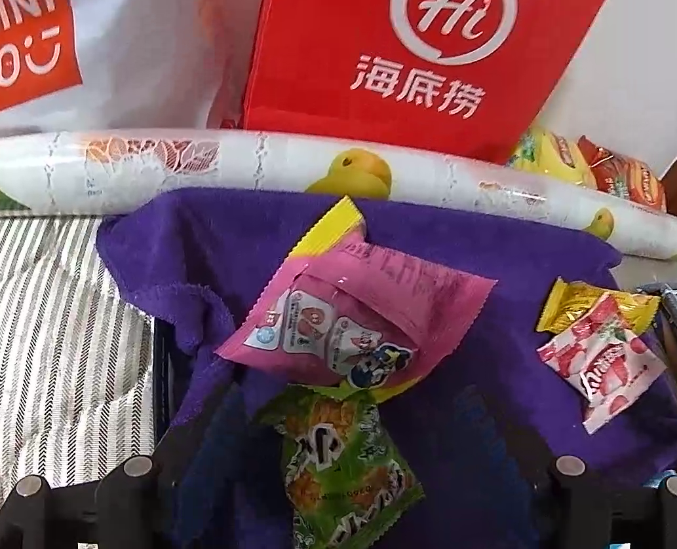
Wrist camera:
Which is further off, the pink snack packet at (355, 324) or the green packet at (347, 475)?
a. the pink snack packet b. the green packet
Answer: a
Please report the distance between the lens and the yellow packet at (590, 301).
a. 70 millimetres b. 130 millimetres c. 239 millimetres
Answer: c
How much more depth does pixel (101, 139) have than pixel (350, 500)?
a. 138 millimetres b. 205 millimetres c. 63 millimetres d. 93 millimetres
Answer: c
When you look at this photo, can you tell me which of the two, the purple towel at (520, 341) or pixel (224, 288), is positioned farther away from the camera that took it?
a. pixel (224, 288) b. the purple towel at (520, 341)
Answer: b
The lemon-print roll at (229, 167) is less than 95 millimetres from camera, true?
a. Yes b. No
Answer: b
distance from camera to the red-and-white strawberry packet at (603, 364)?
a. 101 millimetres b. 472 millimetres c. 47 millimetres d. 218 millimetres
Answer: d
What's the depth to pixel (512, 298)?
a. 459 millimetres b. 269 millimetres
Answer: b
